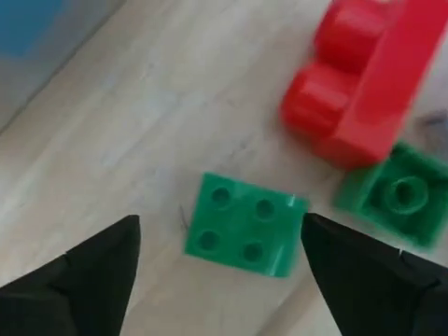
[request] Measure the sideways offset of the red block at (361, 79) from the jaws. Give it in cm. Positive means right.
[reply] 4.5
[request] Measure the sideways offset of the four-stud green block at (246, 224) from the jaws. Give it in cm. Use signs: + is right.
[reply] 1.0
